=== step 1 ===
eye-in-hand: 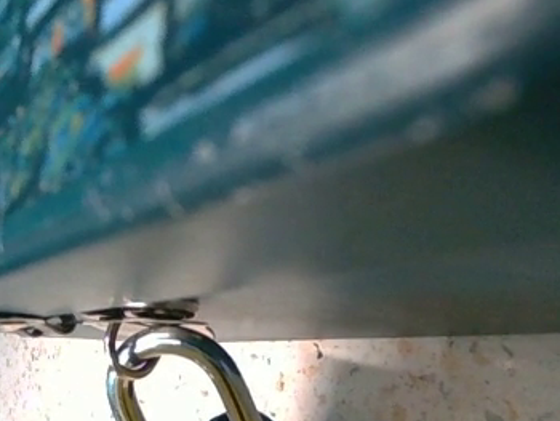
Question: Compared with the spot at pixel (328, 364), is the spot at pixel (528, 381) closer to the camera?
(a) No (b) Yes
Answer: b

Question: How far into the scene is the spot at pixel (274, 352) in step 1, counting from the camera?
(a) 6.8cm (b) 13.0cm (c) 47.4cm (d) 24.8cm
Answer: b

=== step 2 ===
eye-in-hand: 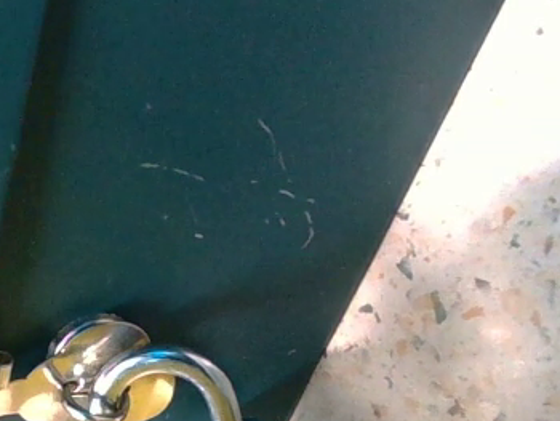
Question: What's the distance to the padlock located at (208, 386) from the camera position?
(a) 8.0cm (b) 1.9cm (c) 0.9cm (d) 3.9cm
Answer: a

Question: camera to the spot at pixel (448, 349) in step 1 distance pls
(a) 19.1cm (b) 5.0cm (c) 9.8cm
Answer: c

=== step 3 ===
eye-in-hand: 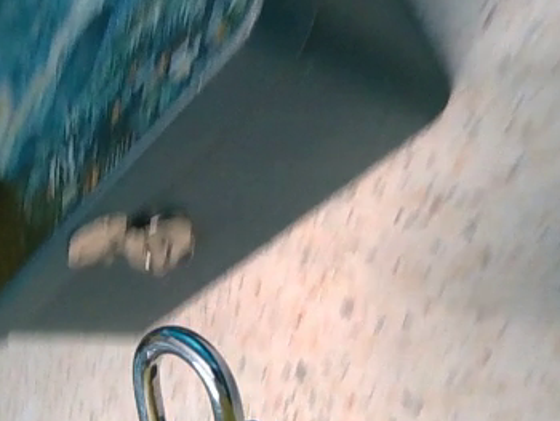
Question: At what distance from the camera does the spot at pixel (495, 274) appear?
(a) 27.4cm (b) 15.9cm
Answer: b

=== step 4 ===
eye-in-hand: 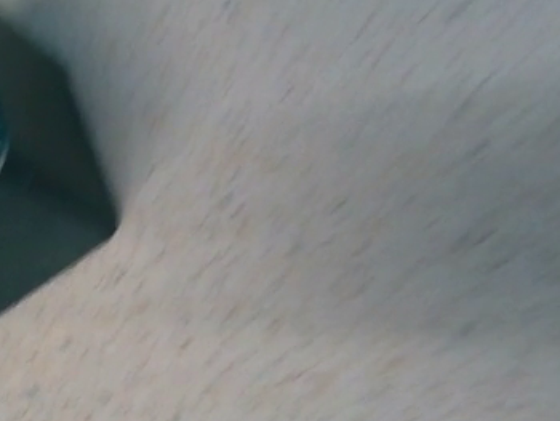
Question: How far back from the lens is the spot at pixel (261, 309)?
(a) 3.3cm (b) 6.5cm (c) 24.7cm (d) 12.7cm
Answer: c

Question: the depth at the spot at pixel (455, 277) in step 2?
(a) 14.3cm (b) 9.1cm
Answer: b

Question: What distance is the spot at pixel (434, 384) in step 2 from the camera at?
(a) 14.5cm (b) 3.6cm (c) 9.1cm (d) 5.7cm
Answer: c

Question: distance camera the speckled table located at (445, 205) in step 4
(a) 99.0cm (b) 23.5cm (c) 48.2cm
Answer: b

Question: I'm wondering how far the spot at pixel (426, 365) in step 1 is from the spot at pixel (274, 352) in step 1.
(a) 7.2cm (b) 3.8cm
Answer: b

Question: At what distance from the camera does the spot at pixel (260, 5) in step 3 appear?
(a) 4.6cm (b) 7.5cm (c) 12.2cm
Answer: c

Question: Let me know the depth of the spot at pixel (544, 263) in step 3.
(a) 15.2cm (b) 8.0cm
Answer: a

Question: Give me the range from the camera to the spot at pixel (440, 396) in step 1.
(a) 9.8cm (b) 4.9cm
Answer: a

